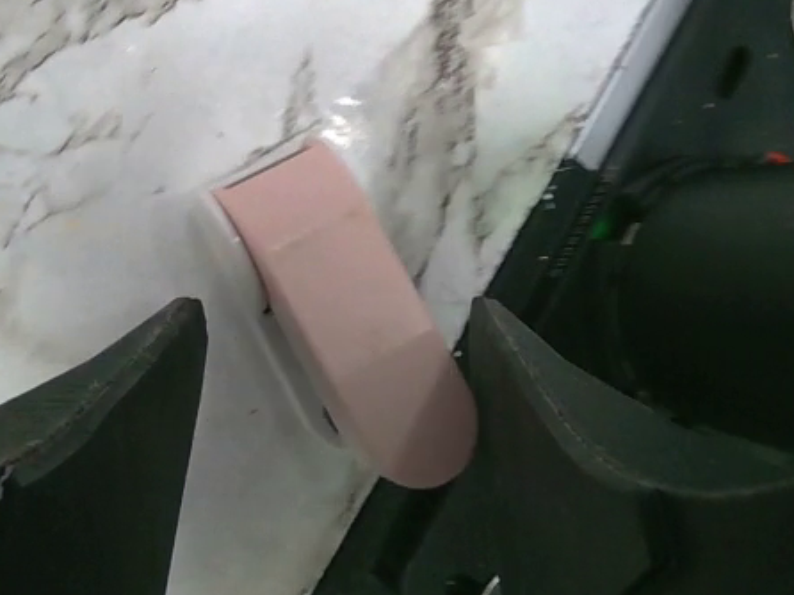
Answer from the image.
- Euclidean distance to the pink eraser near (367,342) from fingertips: 1.5 centimetres.
